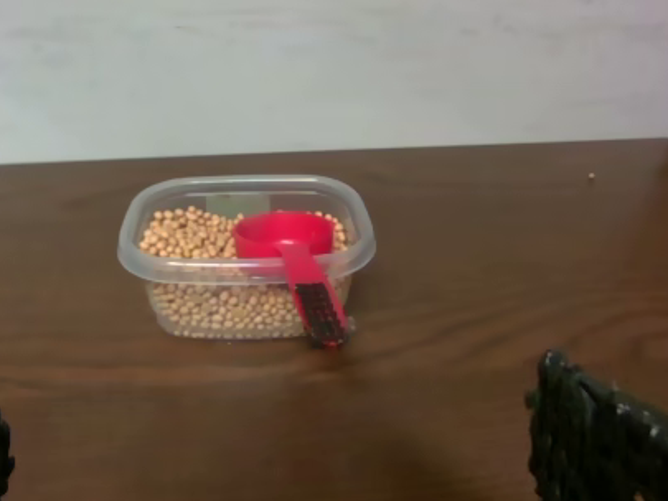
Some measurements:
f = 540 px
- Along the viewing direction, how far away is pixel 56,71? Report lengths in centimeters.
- Roughly 51.8 cm.
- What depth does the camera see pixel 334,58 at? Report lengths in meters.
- Roughly 0.578 m.
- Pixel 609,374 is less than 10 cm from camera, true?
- No.
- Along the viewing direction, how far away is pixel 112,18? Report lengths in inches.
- Roughly 19.9 in.
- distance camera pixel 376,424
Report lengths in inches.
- Roughly 12.0 in.
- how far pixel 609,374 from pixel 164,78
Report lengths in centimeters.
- Roughly 47.5 cm.
